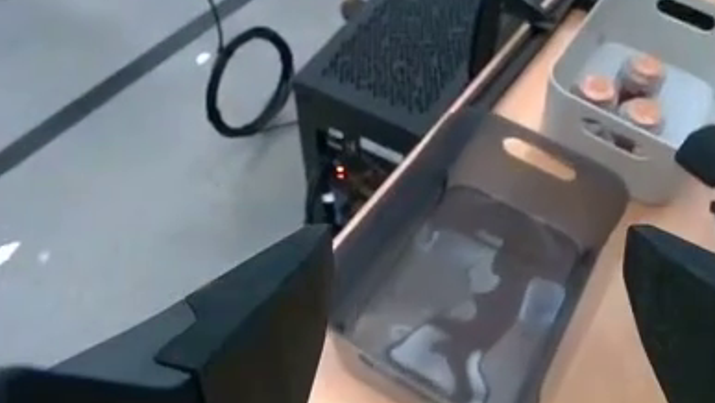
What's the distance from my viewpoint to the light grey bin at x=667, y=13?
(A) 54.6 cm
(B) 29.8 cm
A

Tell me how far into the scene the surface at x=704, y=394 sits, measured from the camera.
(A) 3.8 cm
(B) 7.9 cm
B

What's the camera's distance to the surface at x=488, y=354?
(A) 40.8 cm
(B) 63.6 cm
A

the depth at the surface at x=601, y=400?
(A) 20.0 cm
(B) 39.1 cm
B

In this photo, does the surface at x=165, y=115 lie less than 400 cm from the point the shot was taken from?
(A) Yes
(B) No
A

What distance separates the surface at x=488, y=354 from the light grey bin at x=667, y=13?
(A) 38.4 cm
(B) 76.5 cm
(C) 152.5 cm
A

